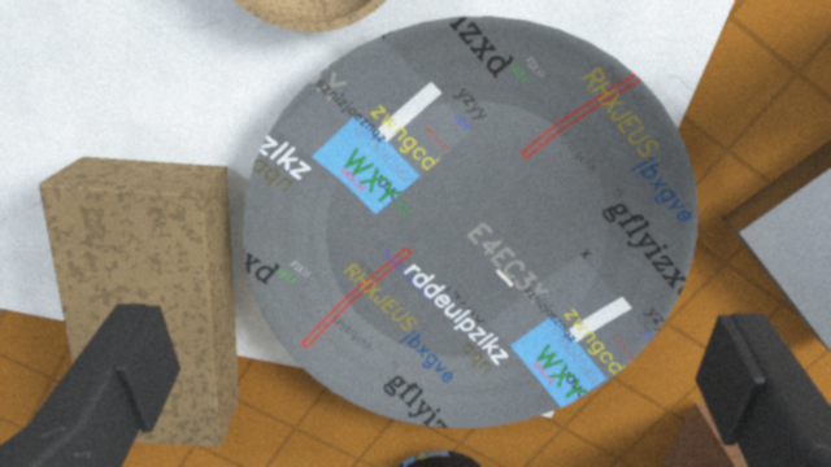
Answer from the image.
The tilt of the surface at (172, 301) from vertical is 90°.
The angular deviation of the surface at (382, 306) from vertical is 90°.
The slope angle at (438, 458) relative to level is 90°.
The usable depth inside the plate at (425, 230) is 0.012 m.
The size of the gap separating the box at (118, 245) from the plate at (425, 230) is 0.009 m.
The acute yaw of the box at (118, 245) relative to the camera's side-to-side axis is 86°.
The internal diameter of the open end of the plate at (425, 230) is 0.187 m.
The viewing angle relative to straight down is 25°.
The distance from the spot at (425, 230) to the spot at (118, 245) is 0.122 m.
